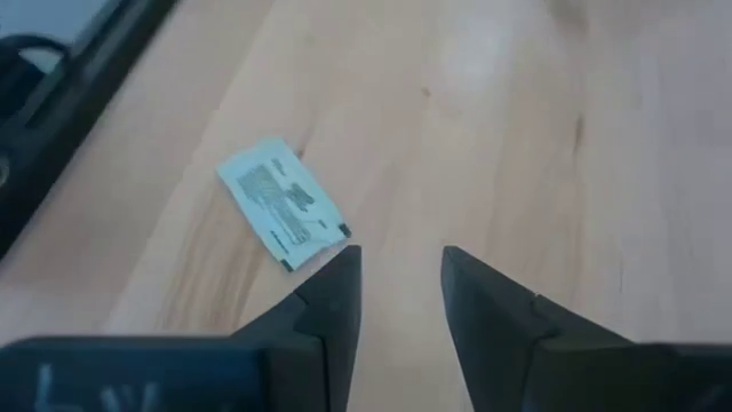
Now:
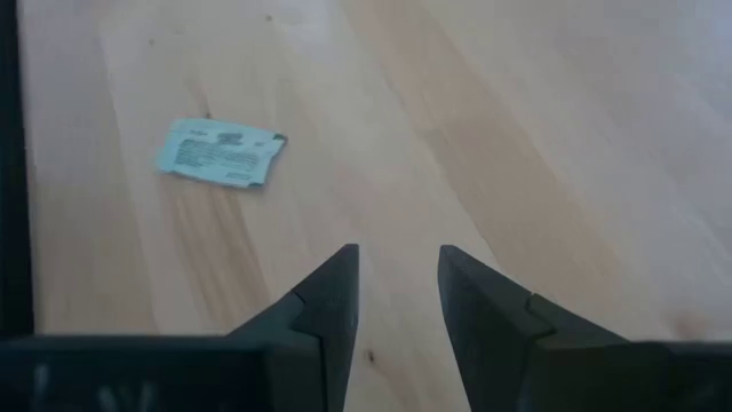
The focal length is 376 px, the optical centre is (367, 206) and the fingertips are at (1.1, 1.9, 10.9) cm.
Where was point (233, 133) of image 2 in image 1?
[307, 193]
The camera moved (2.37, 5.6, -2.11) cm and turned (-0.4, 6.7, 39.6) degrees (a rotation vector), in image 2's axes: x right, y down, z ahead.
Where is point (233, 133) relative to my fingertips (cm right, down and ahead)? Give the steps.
Match in image 1: (307, 193)
Lens distortion: small
Without the rotation = (307, 193) rotated by (0.4, -6.7, -39.6) degrees = (269, 247)
Shift in y = 247 − 133 = 114 px
Pixels from centre = 247 − 206 = 41 px
Depth = (focal length × move down − pixels from centre × move ahead) ÷ shift = (376 × 5.6 − 41 × (-2.11)) ÷ 114 = (2105.6 − (-86.51)) ÷ 114 = 2192.11 ÷ 114 = 19.2 cm
Right of the camera = (x − centre x) × depth ÷ focal length = (233 − 367) × 19.2 ÷ 376 = -6.8 cm
Down from the camera = (y − centre y) × depth ÷ focal length = (133 − 206) × 19.2 ÷ 376 = -3.7 cm
Offset = (right, down, depth) − fingertips = (-6.8, -3.7, 19.2) − (1.1, 1.9, 10.9) = (-7.9, -5.6, 8.3) cm
Between the fingers? no
